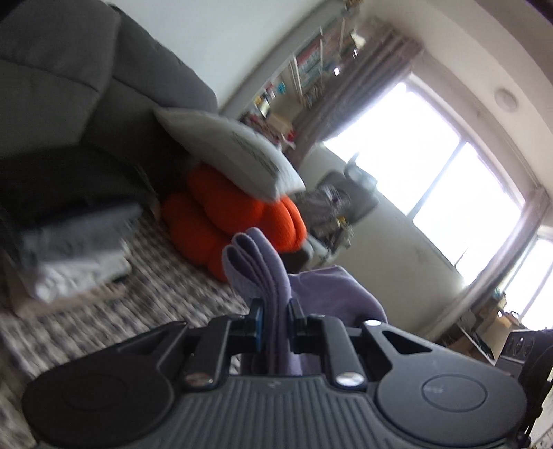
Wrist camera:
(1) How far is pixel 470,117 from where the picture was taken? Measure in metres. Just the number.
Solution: 1.81
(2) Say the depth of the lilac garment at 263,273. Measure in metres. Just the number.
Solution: 0.15
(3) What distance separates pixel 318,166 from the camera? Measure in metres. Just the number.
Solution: 2.28
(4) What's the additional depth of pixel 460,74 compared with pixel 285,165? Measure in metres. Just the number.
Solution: 0.97
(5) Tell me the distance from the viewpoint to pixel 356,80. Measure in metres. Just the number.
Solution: 1.94
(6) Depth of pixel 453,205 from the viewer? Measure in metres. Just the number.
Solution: 2.17
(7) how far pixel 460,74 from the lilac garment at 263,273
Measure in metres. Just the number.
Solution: 2.87
